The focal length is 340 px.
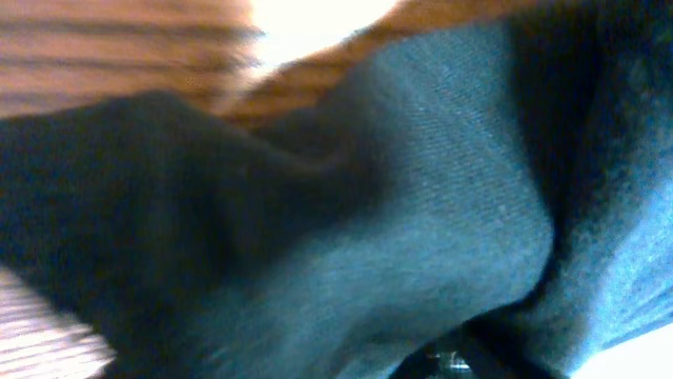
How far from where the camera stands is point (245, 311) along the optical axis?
0.209 feet

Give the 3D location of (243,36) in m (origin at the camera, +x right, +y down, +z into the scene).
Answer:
(-0.018, -0.030, 0.066)

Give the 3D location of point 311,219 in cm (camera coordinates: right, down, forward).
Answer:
(-0.5, 0.5, 6.5)

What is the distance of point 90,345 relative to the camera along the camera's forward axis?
0.090m

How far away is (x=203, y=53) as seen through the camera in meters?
0.066

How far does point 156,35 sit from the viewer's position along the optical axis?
0.062m

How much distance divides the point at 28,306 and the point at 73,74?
2.25 inches

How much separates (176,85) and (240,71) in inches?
0.50

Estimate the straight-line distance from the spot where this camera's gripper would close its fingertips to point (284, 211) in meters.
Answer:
0.043

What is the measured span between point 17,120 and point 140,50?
26 mm

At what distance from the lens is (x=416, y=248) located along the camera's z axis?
6.7 cm

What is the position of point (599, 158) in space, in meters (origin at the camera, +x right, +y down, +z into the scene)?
(0.059, -0.007, 0.076)

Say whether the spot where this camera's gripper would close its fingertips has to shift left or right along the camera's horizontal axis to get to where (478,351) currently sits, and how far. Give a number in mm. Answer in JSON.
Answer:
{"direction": "right", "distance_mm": 27}

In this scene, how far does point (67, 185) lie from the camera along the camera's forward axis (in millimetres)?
63

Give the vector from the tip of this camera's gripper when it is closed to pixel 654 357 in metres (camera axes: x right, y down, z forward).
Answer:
(0.222, 0.083, 0.142)

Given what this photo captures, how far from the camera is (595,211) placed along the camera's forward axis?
78 millimetres

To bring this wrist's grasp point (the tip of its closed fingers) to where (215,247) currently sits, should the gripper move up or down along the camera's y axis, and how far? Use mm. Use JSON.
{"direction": "up", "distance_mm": 22}

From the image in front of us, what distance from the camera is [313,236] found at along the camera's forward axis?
0.063 meters

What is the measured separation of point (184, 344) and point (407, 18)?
3.15 inches

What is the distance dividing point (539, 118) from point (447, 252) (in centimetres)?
3.9

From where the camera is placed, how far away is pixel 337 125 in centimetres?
7.1
